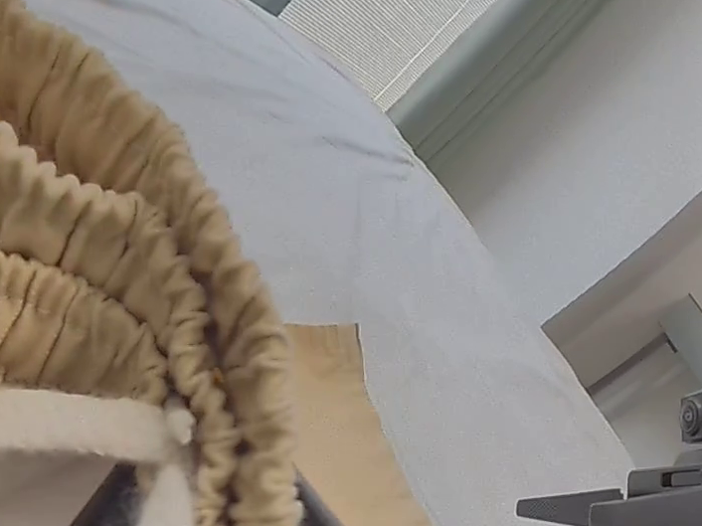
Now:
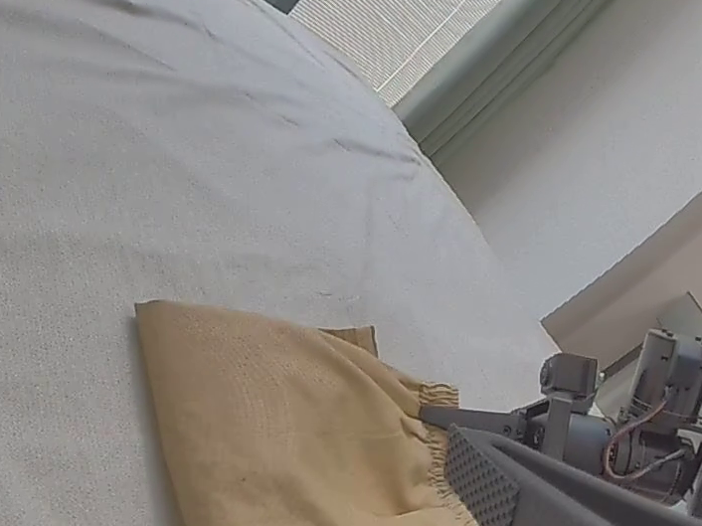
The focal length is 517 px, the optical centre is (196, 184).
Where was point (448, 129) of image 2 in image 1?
[443, 135]
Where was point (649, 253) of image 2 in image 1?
[648, 258]
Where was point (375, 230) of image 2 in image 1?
[365, 230]
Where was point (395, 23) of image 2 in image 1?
[386, 28]
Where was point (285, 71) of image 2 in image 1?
[272, 71]
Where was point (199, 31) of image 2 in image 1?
[181, 27]
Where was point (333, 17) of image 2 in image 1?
[326, 23]
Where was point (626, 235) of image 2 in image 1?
[625, 240]
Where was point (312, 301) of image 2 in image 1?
[294, 301]
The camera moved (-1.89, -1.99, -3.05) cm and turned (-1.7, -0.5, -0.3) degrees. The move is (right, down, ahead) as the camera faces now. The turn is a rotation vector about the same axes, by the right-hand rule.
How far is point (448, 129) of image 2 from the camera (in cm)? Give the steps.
Match in image 1: (443, 135)
Lens distortion: too large to triangulate
Estimated depth ≈ 186.7 cm
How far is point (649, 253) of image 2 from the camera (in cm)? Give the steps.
Match in image 1: (648, 258)
Lens distortion: too large to triangulate
Estimated depth ≈ 158.7 cm
